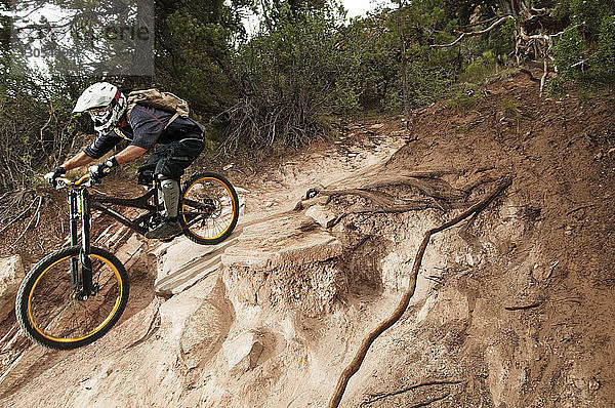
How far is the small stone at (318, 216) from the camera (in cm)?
367.2
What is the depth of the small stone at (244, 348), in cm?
279.1
